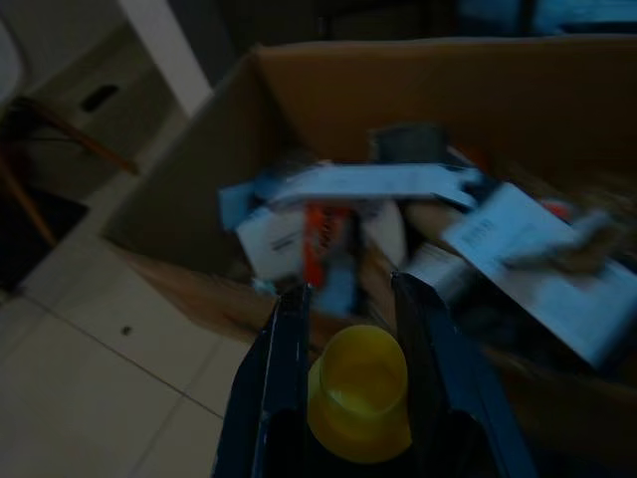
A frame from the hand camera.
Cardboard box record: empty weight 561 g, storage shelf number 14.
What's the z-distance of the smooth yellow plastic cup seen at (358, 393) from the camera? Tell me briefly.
It's 9.2 centimetres away.

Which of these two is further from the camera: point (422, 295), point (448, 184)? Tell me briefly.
The farther one is point (448, 184).

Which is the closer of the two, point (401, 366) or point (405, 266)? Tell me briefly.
It looks like point (401, 366) is nearer.

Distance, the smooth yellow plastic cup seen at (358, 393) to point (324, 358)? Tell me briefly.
Just about 1.3 centimetres.

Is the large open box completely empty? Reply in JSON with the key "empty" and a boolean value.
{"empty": false}

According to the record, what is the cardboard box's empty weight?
561 g

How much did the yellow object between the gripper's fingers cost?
The photo doesn't show its price, so I can't tell.

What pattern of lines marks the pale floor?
Straight tile grout lines

